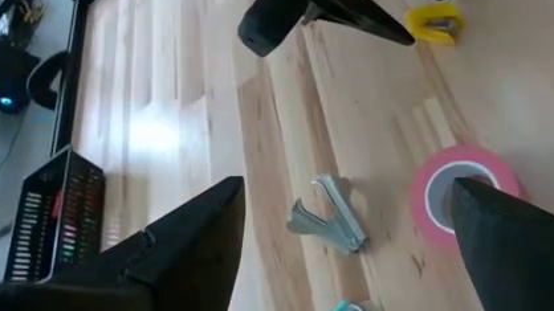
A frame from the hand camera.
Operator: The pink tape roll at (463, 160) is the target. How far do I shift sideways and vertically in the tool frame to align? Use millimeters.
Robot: Go 78 millimetres right and 46 millimetres down.
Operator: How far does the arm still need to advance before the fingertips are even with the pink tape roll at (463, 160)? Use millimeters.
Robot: About 130 millimetres.
